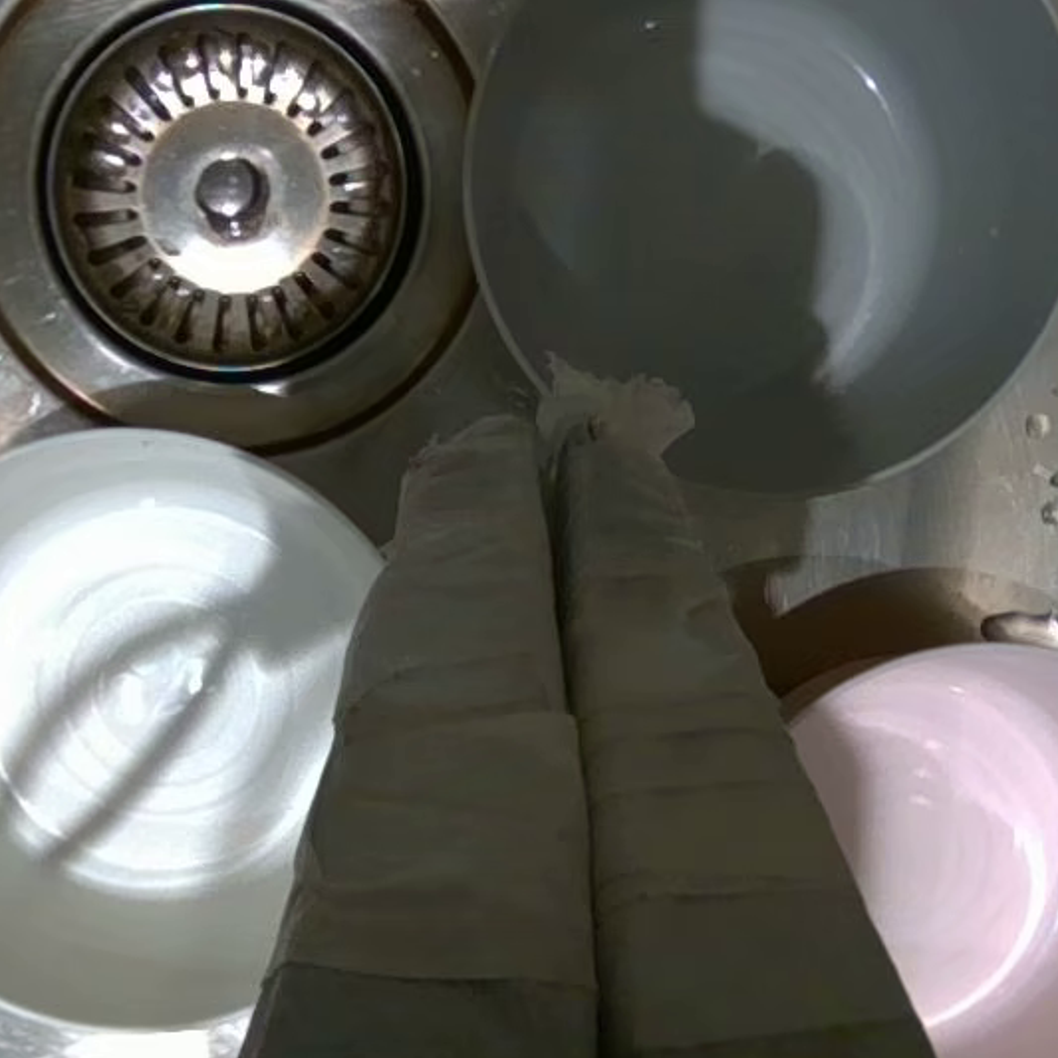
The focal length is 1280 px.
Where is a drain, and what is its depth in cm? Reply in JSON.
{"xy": [227, 199], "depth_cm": 28.9}
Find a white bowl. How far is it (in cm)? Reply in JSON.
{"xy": [114, 596], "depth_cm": 29.3}
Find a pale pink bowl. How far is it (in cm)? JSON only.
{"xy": [1031, 794], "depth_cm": 32.7}
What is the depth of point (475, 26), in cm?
28.5
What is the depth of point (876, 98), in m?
0.293
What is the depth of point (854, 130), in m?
0.295
